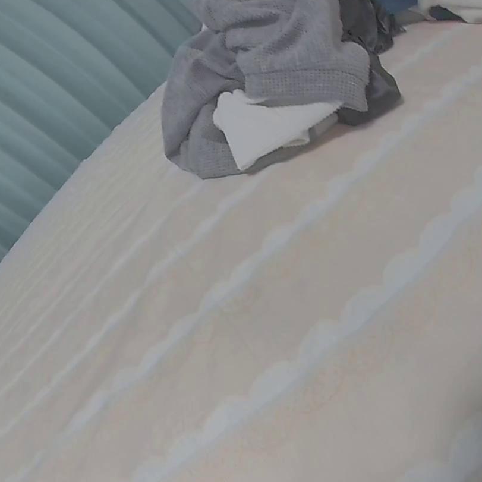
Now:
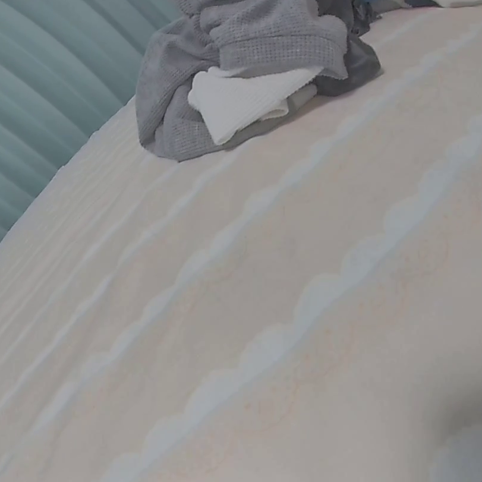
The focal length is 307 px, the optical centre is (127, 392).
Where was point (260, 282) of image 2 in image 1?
[272, 319]
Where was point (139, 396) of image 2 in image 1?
[165, 410]
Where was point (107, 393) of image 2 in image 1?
[137, 405]
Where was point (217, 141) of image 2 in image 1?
[240, 166]
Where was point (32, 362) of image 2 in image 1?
[64, 367]
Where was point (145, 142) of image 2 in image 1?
[171, 155]
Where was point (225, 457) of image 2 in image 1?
[234, 469]
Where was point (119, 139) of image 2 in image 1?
[143, 140]
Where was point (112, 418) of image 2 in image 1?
[141, 428]
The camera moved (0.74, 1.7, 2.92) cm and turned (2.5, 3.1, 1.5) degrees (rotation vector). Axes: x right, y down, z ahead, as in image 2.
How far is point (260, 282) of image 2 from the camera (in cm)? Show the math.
Same point in image 1: (272, 319)
Lens distortion: too large to triangulate
Depth by eye ~ 13.4 cm
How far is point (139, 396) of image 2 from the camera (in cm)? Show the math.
Same point in image 1: (165, 410)
Lens distortion: small
With the camera's turn undone = (165, 410) rotated by (-2.5, -3.1, -1.5) degrees = (149, 423)
Disparity in y = 423 - 396 = 27 px
Pixels from centre = 423 - 392 = 31 px
Depth = (focal length * move down - pixels from centre * move ahead) / disparity = (307 * 1.7 - 31 * 2.92) / 27 = (521.9 - 90.52) / 27 = 431.38 / 27 = 16.0 cm
